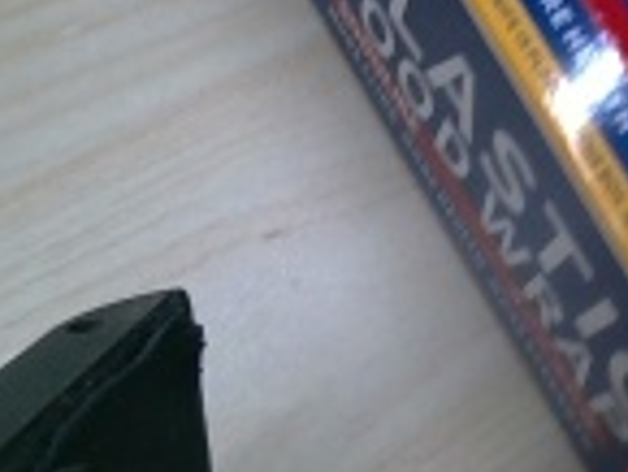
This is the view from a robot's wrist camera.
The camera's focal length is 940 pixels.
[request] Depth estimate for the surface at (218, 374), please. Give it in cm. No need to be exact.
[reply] I'd estimate 15 cm.
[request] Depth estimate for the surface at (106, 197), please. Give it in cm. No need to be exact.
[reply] I'd estimate 16 cm.
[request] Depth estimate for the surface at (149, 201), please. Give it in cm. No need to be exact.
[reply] I'd estimate 16 cm.
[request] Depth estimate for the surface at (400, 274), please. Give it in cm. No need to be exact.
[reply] I'd estimate 15 cm.
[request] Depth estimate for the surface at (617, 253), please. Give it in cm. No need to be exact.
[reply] I'd estimate 11 cm.
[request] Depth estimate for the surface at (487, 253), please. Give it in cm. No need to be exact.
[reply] I'd estimate 14 cm.
